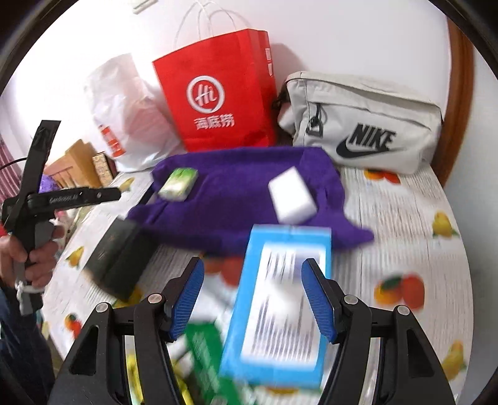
### Which is at a greater distance from the camera, the sponge or the green packet?
sponge

### Could you work out the distance between the blue box near (280,305) and the towel near (237,199)? Answer in mm. Leave out the unit.
207

### Is the blue box nearer the camera than the pack, or is it the reverse?
blue box

### Before I pick it up, is the sponge wider than 23 mm?
Yes

